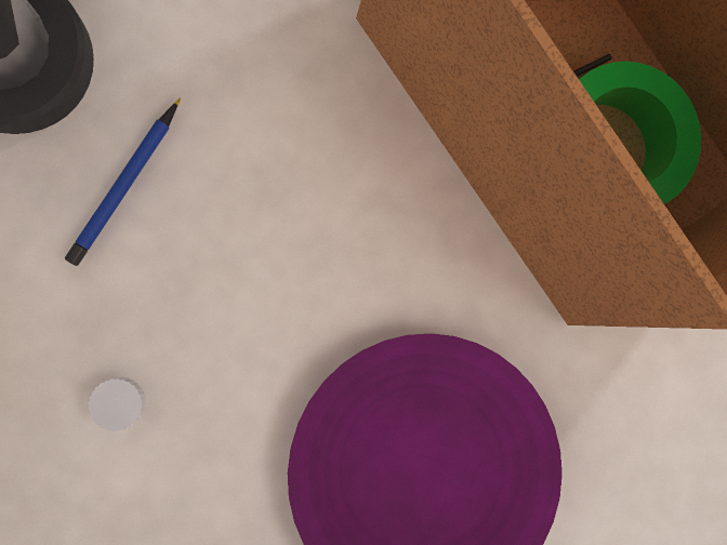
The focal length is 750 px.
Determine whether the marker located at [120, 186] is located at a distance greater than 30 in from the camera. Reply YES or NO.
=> NO
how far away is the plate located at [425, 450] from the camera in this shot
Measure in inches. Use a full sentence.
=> The camera is separated from the plate located at [425, 450] by 22.9 in.
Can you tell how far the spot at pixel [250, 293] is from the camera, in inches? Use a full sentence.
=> From the viewpoint of this photo, the spot at pixel [250, 293] is 22.7 in away.
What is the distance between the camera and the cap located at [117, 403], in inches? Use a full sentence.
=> From the viewpoint of this photo, the cap located at [117, 403] is 21.3 in away.
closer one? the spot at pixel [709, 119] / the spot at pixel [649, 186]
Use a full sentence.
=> When the spot at pixel [709, 119] and the spot at pixel [649, 186] are compared by distance to the camera, the closer is the spot at pixel [649, 186].
